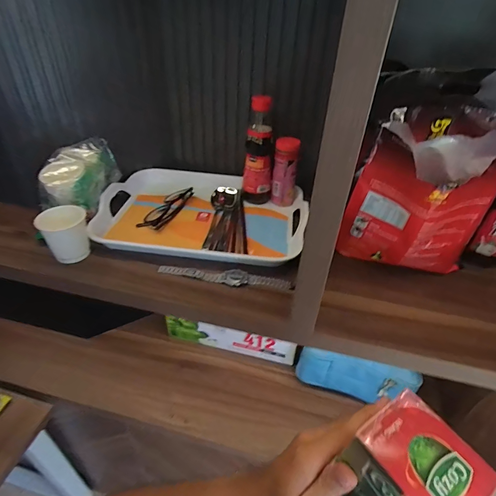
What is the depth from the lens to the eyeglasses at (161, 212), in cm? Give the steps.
Edge pixels: (148, 227), (192, 187)
Physical size parallel to the image plane ≈ 10.9 cm
Size in the image = √((192 − 148)² + (227 − 187)²) = 59 px
Focal length ≈ 340 px
Distance from the camera = focal length × physical size ÷ size in the image = 340 × 10.9 ÷ 59 = 62.8 cm
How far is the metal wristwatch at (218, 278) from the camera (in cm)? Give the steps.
Edge pixels: (158, 272), (292, 282)
Physical size parallel to the image plane ≈ 20.4 cm
Size in the image = √((292 − 158)² + (282 − 272)²) = 134 px
Distance from the camera = focal length × physical size ÷ size in the image = 340 × 20.4 ÷ 134 = 51.8 cm
